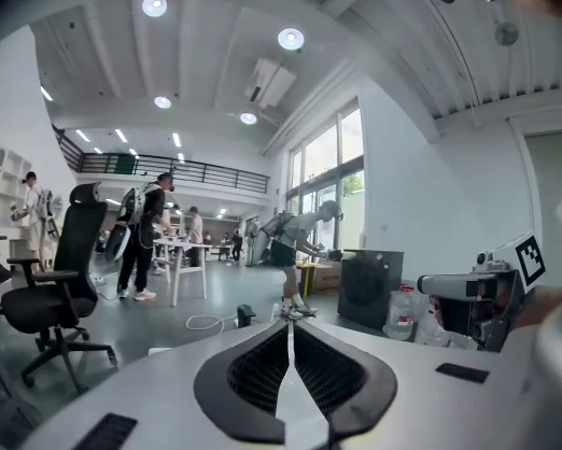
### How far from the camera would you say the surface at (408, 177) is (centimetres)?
195.5cm.

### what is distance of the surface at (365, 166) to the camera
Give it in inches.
104.6in.

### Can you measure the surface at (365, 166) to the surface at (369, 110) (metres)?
1.193m.

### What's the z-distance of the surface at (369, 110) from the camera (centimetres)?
258.4cm.

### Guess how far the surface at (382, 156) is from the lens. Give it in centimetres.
235.8cm.

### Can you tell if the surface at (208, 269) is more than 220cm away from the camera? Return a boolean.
True

